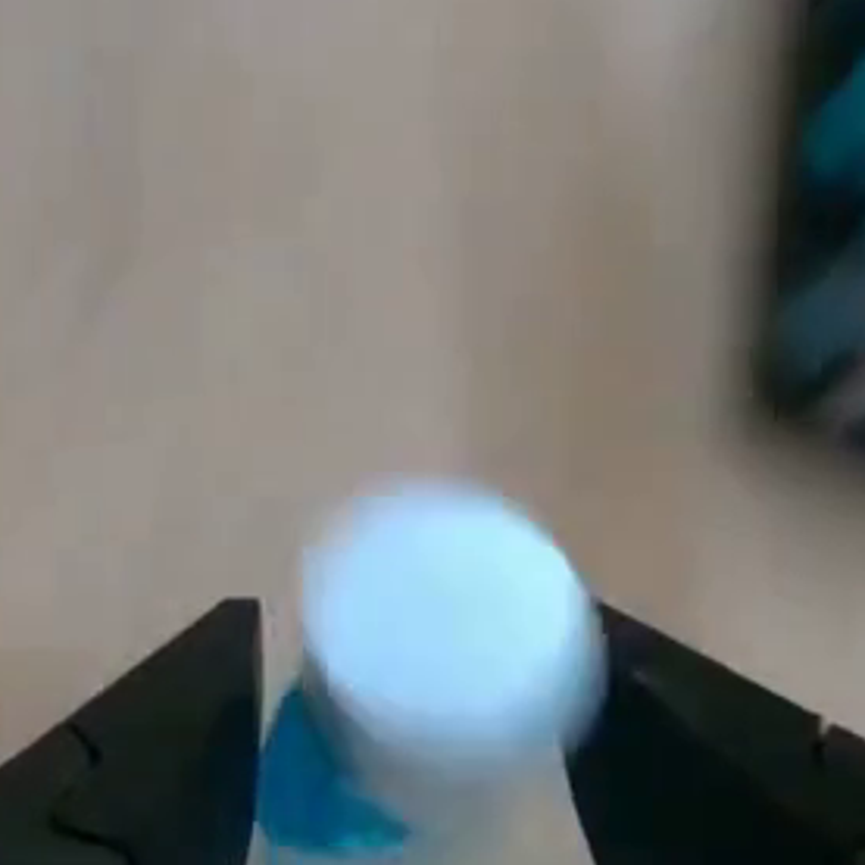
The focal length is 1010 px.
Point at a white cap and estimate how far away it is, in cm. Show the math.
Position in the image: (451, 635)
Endpoints: (322, 681), (577, 572)
Span in the image = √((577 - 322)² + (681 - 572)²) = 277 px
True span ≈ 2.4 cm
Depth = focal length · true span / span in the image = 1010 · 2.4 / 277 = 8.8 cm
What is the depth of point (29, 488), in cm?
16.2
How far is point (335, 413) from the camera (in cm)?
17.9
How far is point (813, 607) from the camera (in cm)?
18.9
